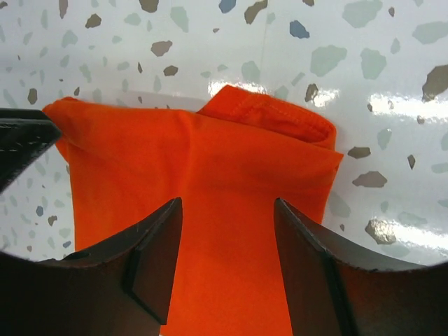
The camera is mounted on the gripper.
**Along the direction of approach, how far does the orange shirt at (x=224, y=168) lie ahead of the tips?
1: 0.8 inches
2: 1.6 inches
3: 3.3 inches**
2

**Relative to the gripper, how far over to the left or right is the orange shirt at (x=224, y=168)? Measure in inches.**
Left by 0.1 inches

